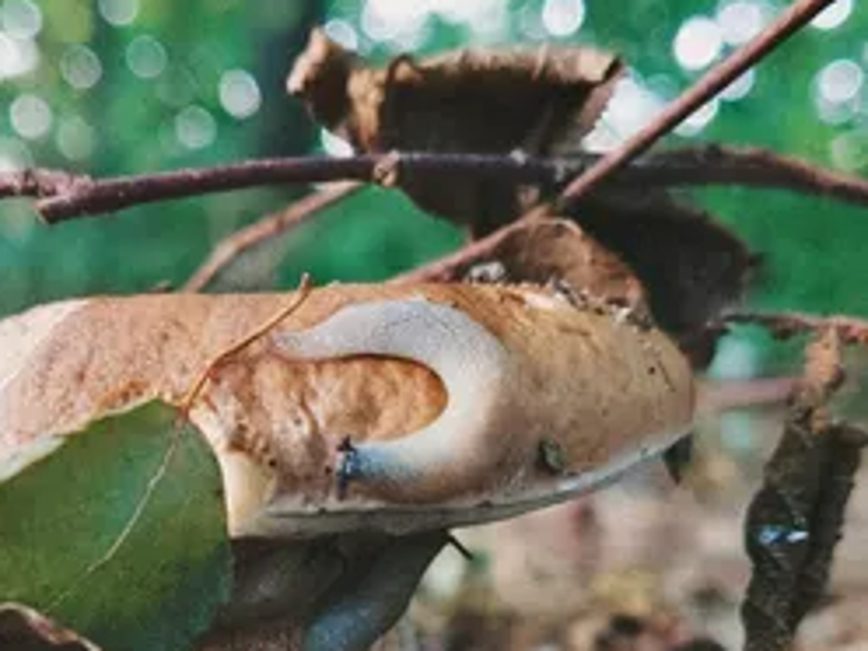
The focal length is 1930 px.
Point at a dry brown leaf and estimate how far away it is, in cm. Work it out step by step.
Pixel: (533, 120)
Opposite edges: (313, 36), (736, 299)
Span in pixels = √((736 − 313)² + (299 − 36)²) = 498 px
Actual span ≈ 7.7 cm
Depth = focal length × actual span / span in pixels = 1930 × 7.7 / 498 = 29.8 cm
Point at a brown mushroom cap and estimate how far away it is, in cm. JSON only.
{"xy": [334, 397], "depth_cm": 22.4}
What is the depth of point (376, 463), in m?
0.220
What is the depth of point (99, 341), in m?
0.235
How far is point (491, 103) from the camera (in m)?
0.298
